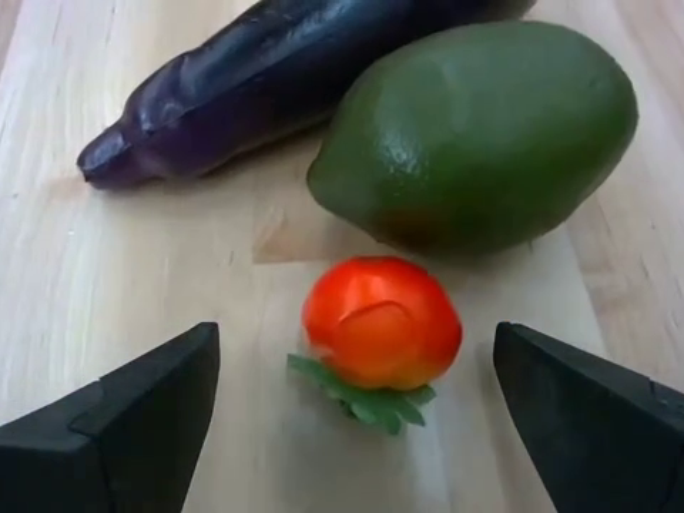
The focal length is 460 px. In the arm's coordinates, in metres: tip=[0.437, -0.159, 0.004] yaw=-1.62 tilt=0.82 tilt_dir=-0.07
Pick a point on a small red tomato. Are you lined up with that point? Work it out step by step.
Small red tomato: pixel (379, 322)
Where the gripper would land if lowered vertically: (360, 341)
Gap right in the image ~ 0.001 m
Gap up in the image ~ -0.003 m
Image right, in the arm's axes = (cos(yaw), sin(yaw)) = (cos(-1.62), sin(-1.62)) = (-0.049, -0.999)
Image up, in the arm's axes = (-sin(yaw), cos(yaw)) = (0.999, -0.049)
Move = gap right * image right + gap up * image up = 0.001 * (-0.049, -0.999) + (-0.003) * (0.999, -0.049) = (-0.003, -0.001) m
Goal = tip + move = (0.437, -0.159) + (-0.003, -0.001) = (0.434, -0.160) m
Distance to move = sqrt((-0.003)**2 + (-0.001)**2) = 0.003 m
Lined up (within 0.02 m)? 0.003 < 0.02, so yes
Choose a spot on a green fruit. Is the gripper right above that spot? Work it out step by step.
Green fruit: pixel (479, 131)
Where the gripper would land if lowered vertically: (360, 341)
Gap right in the image ~ 0.021 m
Gap up in the image ~ 0.031 m
Image right, in the arm's axes = (cos(yaw), sin(yaw)) = (cos(-1.62), sin(-1.62)) = (-0.049, -0.999)
Image up, in the arm's axes = (-sin(yaw), cos(yaw)) = (0.999, -0.049)
Move = gap right * image right + gap up * image up = 0.021 * (-0.049, -0.999) + 0.031 * (0.999, -0.049) = (0.030, -0.022) m
Goal = tip + move = (0.437, -0.159) + (0.030, -0.022) = (0.467, -0.181) m
Distance to move = sqrt(0.030**2 + (-0.022)**2) = 0.037 m
Lined up (within 0.02 m)? 0.037 >= 0.02, so no
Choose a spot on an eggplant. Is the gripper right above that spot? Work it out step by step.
Eggplant: pixel (271, 79)
Where the gripper would land if lowered vertically: (360, 341)
Gap right in the image ~ -0.022 m
Gap up in the image ~ 0.066 m
Image right, in the arm's axes = (cos(yaw), sin(yaw)) = (cos(-1.62), sin(-1.62)) = (-0.049, -0.999)
Image up, in the arm's axes = (-sin(yaw), cos(yaw)) = (0.999, -0.049)
Move = gap right * image right + gap up * image up = -0.022 * (-0.049, -0.999) + 0.066 * (0.999, -0.049) = (0.067, 0.019) m
Goal = tip + move = (0.437, -0.159) + (0.067, 0.019) = (0.504, -0.140) m
Distance to move = sqrt(0.067**2 + 0.019**2) = 0.070 m
Lined up (within 0.02 m)? 0.070 >= 0.02, so no
